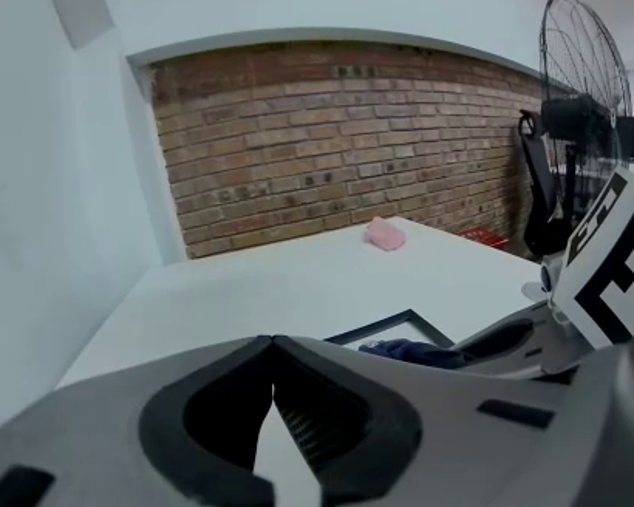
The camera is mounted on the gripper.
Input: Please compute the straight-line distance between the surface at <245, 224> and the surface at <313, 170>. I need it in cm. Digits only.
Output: 33.3
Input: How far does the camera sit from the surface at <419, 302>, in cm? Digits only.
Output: 34.7
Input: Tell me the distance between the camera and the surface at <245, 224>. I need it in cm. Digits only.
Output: 83.0
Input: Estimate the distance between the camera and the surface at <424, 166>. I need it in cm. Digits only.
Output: 102.5
